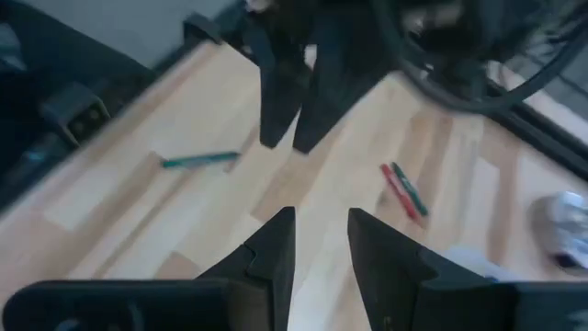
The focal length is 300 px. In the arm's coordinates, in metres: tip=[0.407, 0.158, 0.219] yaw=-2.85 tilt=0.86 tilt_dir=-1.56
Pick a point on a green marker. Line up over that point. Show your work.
Green marker: at (407, 185)
Where the gripper would land: (235, 280)
Error right in the picture ≈ 0.232 m
Error up in the picture ≈ 0.136 m
Picture right, in the arm's axes = (cos(yaw), sin(yaw)) = (cos(-2.85), sin(-2.85)) = (-0.958, -0.287)
Picture up, in the arm's axes = (-sin(yaw), cos(yaw)) = (0.287, -0.958)
Move = error right · picture right + error up · picture up = 0.232 · (-0.958, -0.287) + 0.136 · (0.287, -0.958) = (-0.183, -0.197) m
Target = tip + move = (0.407, 0.158) + (-0.183, -0.197) = (0.224, -0.039) m
Distance to move = √((-0.183)² + (-0.197)²) = 0.269 m
Already lined up (within 0.02 m)? 0.269 ≥ 0.02, so no
